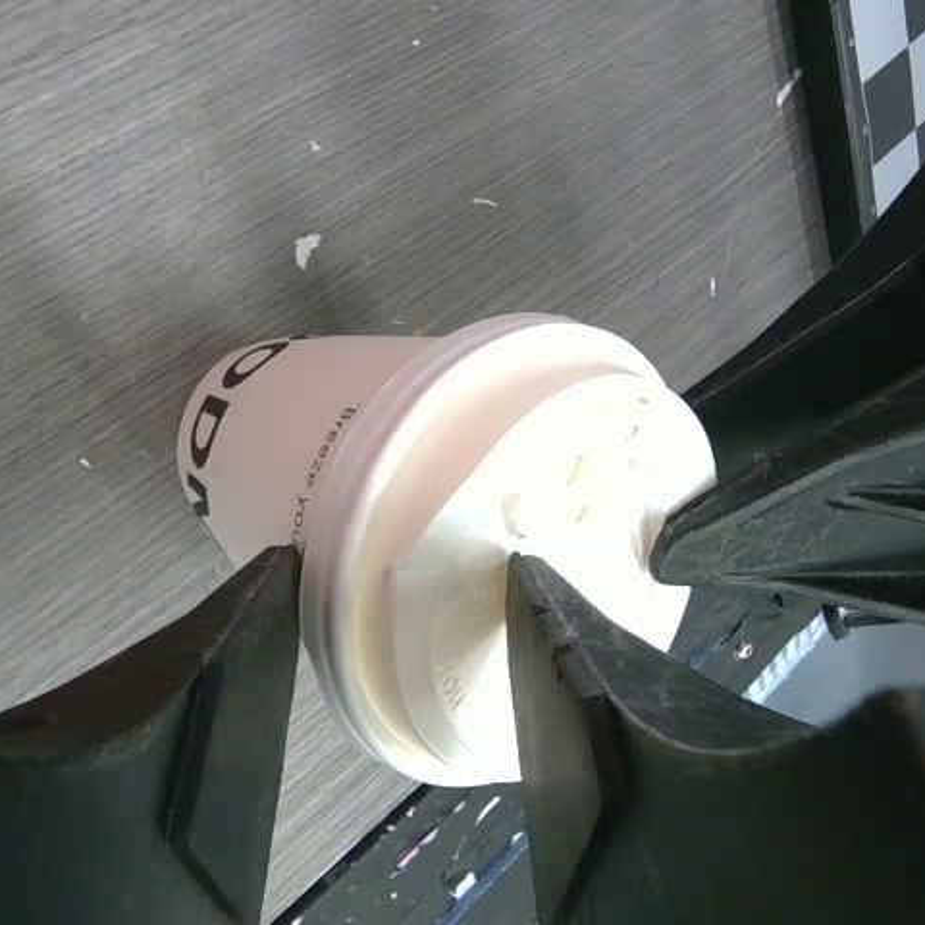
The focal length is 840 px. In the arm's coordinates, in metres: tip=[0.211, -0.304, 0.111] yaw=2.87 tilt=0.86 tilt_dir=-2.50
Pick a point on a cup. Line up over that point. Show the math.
Cup: pixel (409, 453)
Spot straight below the gripper: (398, 567)
Gap right in the image ≈ -0.003 m
Gap up in the image ≈ 0.022 m
Image right, in the arm's axes = (cos(yaw), sin(yaw)) = (cos(2.87), sin(2.87)) = (-0.963, 0.268)
Image up, in the arm's axes = (-sin(yaw), cos(yaw)) = (-0.268, -0.963)
Move = gap right × image right + gap up × image up = -0.003 × (-0.963, 0.268) + 0.022 × (-0.268, -0.963) = (-0.003, -0.022) m
Goal = tip + move = (0.211, -0.304) + (-0.003, -0.022) = (0.208, -0.326) m
Length of the move = √((-0.003)² + (-0.022)²) = 0.022 m
Lined up before the move (within 0.02 m)? 0.022 ≥ 0.02, so no
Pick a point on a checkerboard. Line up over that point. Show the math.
Checkerboard: pixel (920, 43)
Spot straight below the gripper: (398, 567)
Gap right in the image ≈ 0.314 m
Gap up in the image ≈ 0.144 m
Image right, in the arm's axes = (cos(yaw), sin(yaw)) = (cos(2.87), sin(2.87)) = (-0.963, 0.268)
Image up, in the arm's axes = (-sin(yaw), cos(yaw)) = (-0.268, -0.963)
Move = gap right × image right + gap up × image up = 0.314 × (-0.963, 0.268) + 0.144 × (-0.268, -0.963) = (-0.341, -0.055) m
Goal = tip + move = (0.211, -0.304) + (-0.341, -0.055) = (-0.130, -0.359) m
Length of the move = √((-0.341)² + (-0.055)²) = 0.345 m
Lined up before the move (within 0.02 m)? 0.345 ≥ 0.02, so no
